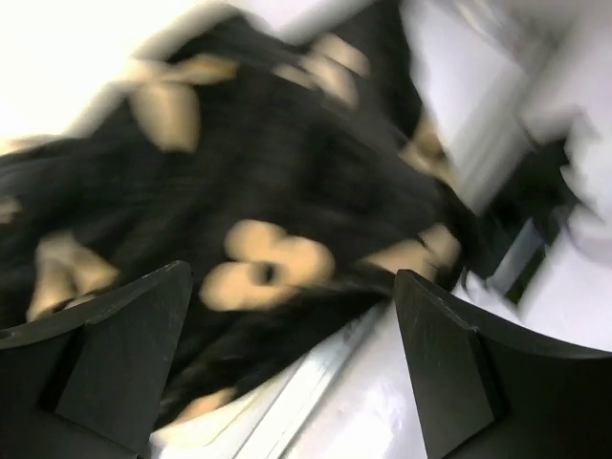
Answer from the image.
point (233, 236) vs point (373, 381) nearer: point (233, 236)
viewer distance to point (207, 185): 0.34 m
3D dist point (233, 236) to point (462, 341): 0.27 m
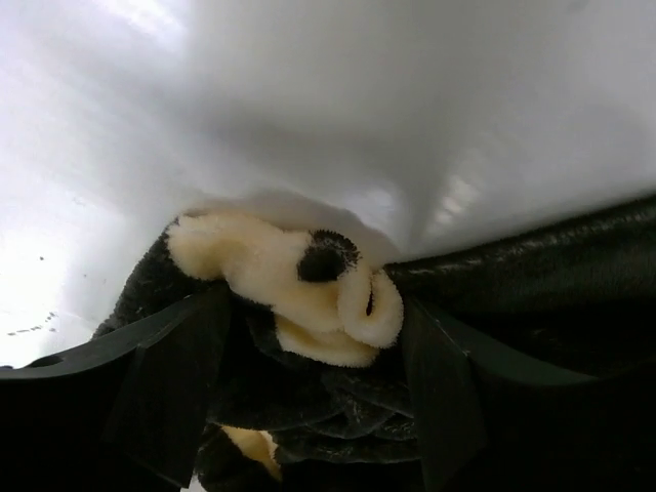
point (291, 274) vs point (264, 112) nearer: point (264, 112)
viewer distance to point (456, 366): 0.08 m
3D dist point (420, 56) to point (66, 202): 0.12 m
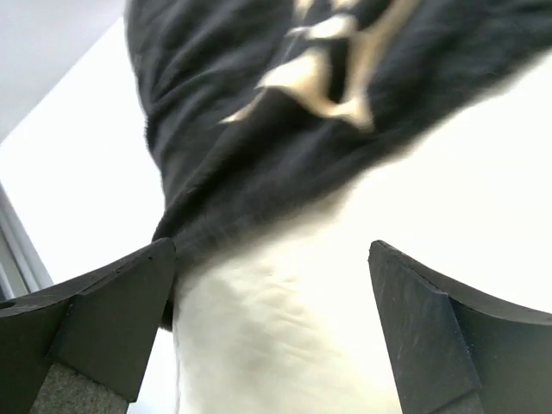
point (17, 125) vs point (197, 29) nearer: point (197, 29)
viewer distance to point (384, 260): 0.13 m
3D dist point (450, 391) to point (153, 40): 0.30 m
